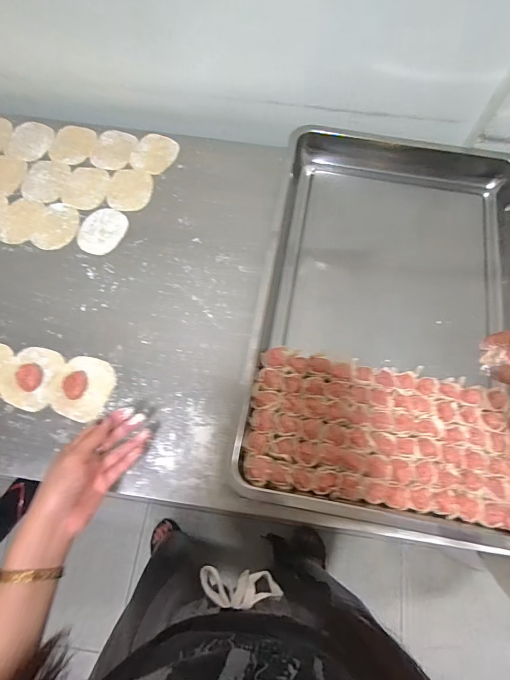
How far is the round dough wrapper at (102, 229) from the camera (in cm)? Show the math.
Edges: (78, 230), (128, 229)
True size ≈ 8.1 cm
Size in pixels = √((128 - 78)² + (230 - 229)²) = 50 px
Focal length ≈ 390 px
Distance = focal length · true size / size in pixels = 390 · 8.1 / 50 = 63.2 cm
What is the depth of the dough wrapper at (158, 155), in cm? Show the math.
Edges: (136, 147), (175, 161)
True size ≈ 7.3 cm
Size in pixels = √((175 - 136)² + (161 - 147)²) = 41 px
Distance = focal length · true size / size in pixels = 390 · 7.3 / 41 = 69.4 cm
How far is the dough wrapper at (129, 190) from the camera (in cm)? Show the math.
Edges: (106, 191), (153, 191)
True size ≈ 7.9 cm
Size in pixels = 153 - 106 = 47 px
Distance = focal length · true size / size in pixels = 390 · 7.9 / 47 = 65.6 cm
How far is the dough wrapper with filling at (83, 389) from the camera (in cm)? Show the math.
Edges: (97, 358), (67, 418)
True size ≈ 9.2 cm
Size in pixels = √((97 - 67)² + (418 - 358)²) = 67 px
Distance = focal length · true size / size in pixels = 390 · 9.2 / 67 = 53.6 cm
